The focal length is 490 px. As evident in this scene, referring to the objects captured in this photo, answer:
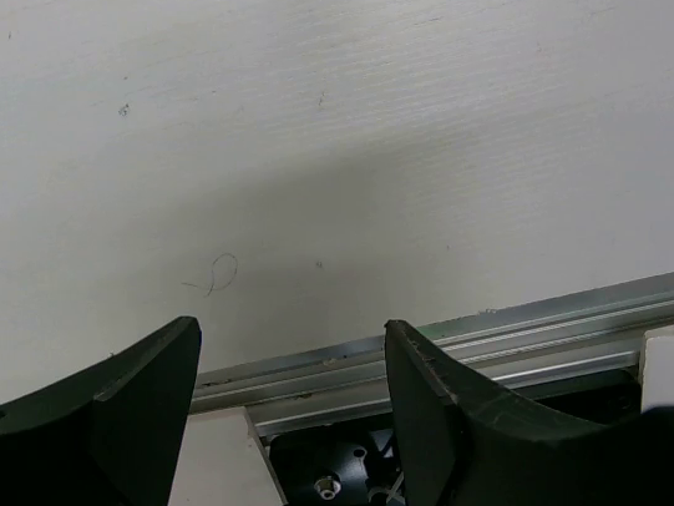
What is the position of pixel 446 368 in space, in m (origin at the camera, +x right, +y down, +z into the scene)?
(0.023, 0.024, 0.102)

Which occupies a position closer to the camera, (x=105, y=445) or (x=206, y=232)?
(x=105, y=445)

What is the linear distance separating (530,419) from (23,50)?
0.211m

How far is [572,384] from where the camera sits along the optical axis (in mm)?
259

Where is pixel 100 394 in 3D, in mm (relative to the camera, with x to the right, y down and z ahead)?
(-43, 25, 84)

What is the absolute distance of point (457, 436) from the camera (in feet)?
0.253

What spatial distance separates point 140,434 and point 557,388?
0.227m

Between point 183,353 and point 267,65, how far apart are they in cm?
11.5

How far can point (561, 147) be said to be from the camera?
0.679 ft

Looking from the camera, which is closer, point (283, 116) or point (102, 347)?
point (283, 116)

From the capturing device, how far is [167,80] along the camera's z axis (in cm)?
18.9

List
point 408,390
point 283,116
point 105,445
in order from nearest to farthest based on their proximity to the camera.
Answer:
point 105,445 < point 408,390 < point 283,116

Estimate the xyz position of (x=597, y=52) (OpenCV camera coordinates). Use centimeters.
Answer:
(9.8, -7.5, 19.2)

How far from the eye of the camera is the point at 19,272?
221 millimetres

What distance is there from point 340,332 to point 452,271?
61 millimetres

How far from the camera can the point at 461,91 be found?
7.71 inches

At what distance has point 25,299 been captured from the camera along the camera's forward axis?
22.7 cm

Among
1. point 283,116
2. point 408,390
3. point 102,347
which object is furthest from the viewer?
point 102,347

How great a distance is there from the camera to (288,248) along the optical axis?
222mm

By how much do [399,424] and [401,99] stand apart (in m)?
0.126

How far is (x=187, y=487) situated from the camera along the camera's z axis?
0.908ft
